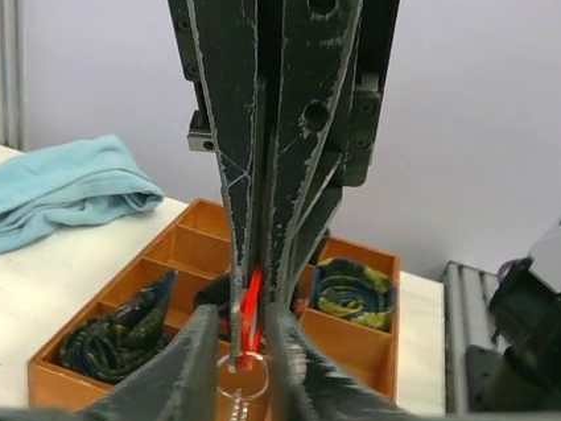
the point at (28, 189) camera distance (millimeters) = 583
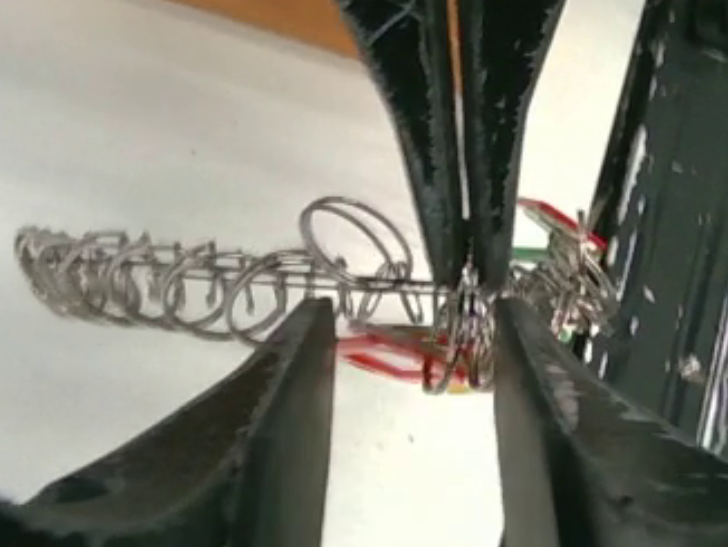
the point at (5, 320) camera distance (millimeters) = 348
